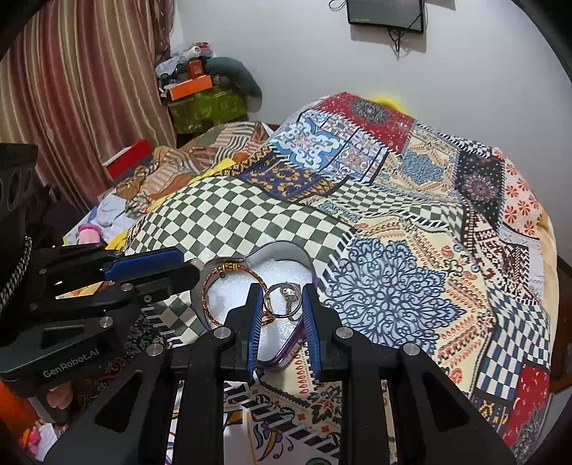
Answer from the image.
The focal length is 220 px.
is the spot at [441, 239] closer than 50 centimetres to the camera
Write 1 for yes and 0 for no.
1
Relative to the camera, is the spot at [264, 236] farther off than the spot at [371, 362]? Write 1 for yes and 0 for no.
1
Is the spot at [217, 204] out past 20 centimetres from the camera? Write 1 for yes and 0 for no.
1
